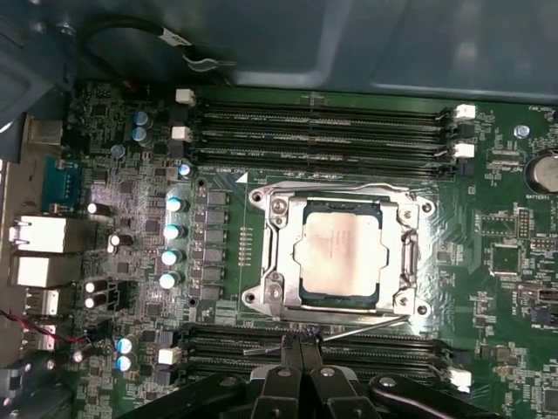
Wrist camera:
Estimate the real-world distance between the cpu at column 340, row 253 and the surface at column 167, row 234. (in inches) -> 3.7 in.
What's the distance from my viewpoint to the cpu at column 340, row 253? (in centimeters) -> 18.5 cm.
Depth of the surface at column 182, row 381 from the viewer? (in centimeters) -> 17.9 cm.
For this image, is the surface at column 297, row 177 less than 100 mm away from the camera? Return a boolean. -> False
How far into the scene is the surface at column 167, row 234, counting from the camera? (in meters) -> 0.187 m.
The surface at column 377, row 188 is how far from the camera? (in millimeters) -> 193 mm.
